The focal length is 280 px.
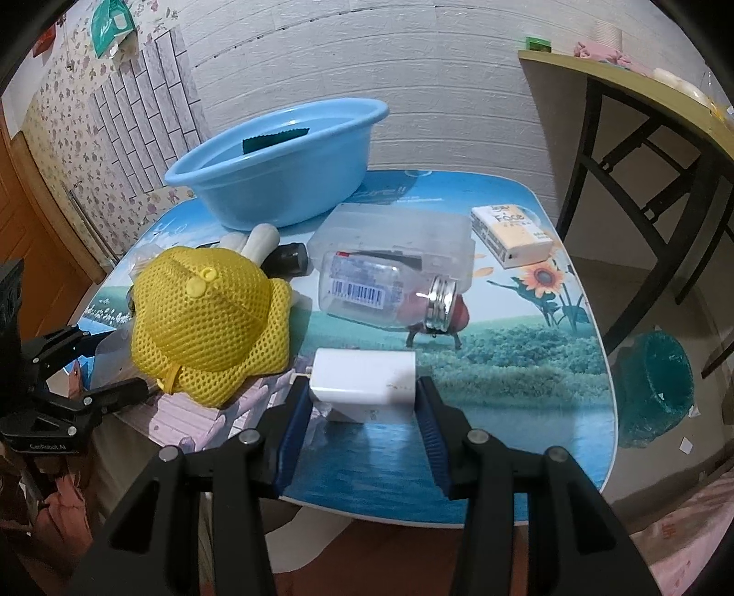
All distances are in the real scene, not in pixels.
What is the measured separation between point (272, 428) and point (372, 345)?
97 mm

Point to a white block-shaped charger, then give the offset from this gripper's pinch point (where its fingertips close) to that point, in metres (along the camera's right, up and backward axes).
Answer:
(365,383), offset (0.000, 0.006, 0.017)

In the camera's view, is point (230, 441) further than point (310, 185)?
No

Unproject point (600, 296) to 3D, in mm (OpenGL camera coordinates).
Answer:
(857, 47, -753)

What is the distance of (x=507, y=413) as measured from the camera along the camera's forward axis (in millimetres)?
129

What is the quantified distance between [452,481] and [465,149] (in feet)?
2.590

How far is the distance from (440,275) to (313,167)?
14.0cm

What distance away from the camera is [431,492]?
0.363 ft

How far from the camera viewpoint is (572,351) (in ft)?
0.471

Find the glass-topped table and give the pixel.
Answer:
(528,413)

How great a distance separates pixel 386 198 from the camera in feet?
0.934

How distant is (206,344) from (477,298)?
0.566ft

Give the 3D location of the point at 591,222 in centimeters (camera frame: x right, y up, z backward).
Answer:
(76.4, 29.1, -68.1)

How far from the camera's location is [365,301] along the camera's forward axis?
0.163 m

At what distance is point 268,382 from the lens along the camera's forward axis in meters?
0.162

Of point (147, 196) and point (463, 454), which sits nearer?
point (463, 454)

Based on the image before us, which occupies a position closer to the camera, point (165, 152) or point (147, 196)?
point (165, 152)

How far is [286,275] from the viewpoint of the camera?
8.53 inches

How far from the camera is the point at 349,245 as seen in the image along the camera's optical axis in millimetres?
188
